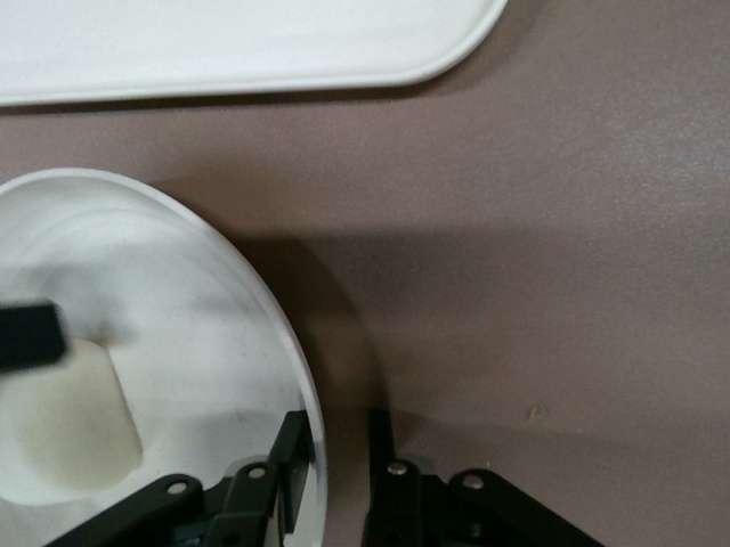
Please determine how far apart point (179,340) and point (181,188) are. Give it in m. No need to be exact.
approx. 0.06 m
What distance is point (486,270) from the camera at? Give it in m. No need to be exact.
approx. 0.14 m
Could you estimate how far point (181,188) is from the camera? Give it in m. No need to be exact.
approx. 0.17 m
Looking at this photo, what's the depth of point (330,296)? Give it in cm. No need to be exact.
approx. 15 cm
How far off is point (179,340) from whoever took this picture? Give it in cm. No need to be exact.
approx. 17 cm
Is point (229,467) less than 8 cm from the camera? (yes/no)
no
